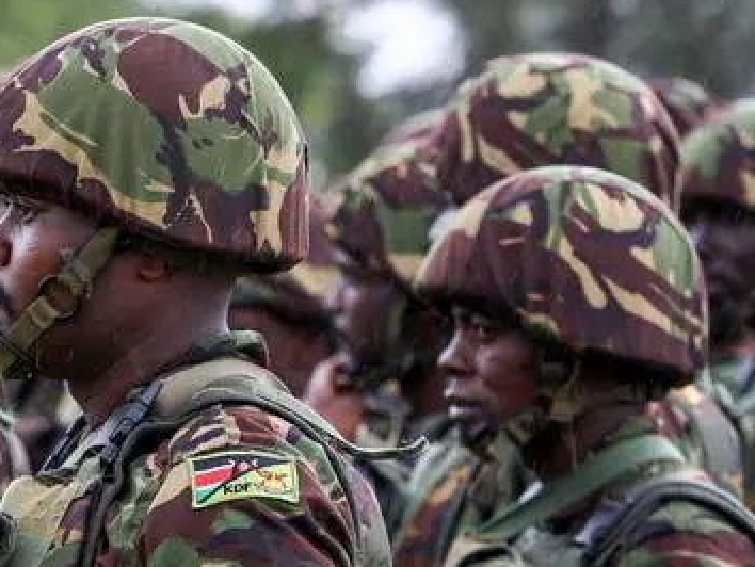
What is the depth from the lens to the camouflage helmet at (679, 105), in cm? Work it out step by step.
Edges: (651, 77), (686, 135)
True span across the view ≈ 30.5 cm
Span in the image = sqrt((686 - 651)^2 + (135 - 77)^2) = 68 px
Focal length ≈ 4390 px
Distance = focal length * true span / span in the image = 4390 * 30.5 / 68 = 1969.0 cm
